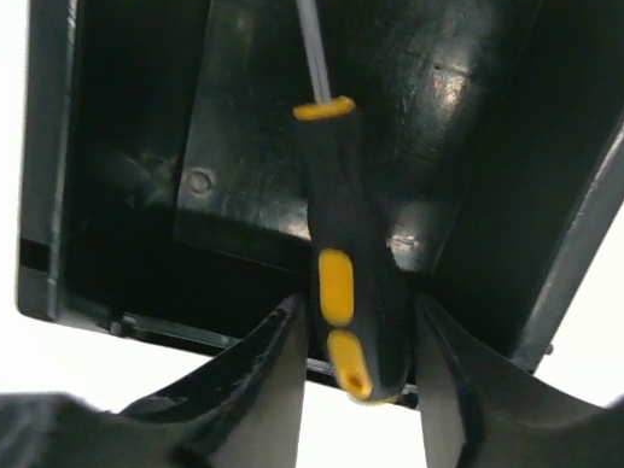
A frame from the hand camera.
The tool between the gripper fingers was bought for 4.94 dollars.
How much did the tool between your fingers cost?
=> 4.94 dollars
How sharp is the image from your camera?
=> The image is somewhat soft and blurry, especially around the gripper fingers.
Is the bin @ (108, 130) farther from the camera than the spot at pixel (240, 45), or is it the other way around?
=> The spot at pixel (240, 45)
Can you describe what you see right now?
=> A screwdriver with a black and yellow handle is between my dark gripper fingers, over a black open container on a white surface.
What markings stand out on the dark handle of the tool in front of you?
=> Yellow patches
From where the camera stands, is the spot at pixel (339, 23) or the screwdriver @ (342, 222) closer?
=> The screwdriver @ (342, 222)
